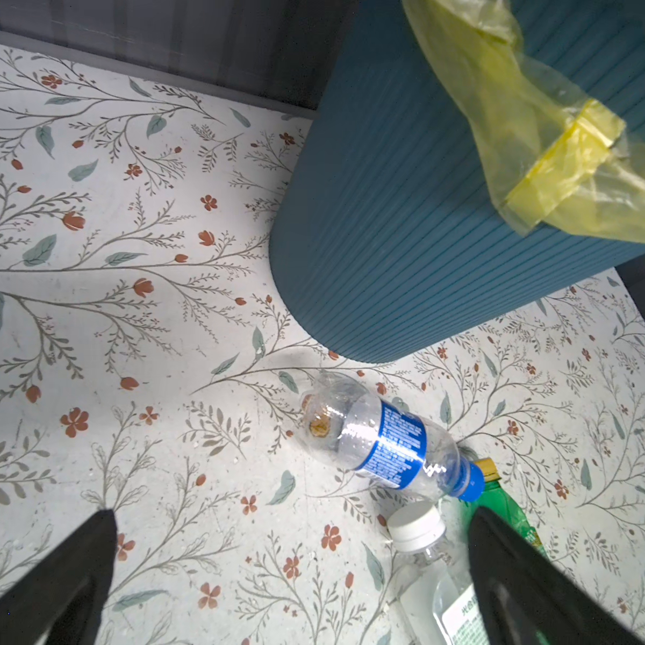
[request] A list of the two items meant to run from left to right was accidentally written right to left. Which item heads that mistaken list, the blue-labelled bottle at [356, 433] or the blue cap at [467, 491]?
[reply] The blue cap.
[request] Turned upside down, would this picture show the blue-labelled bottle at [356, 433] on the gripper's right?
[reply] No.
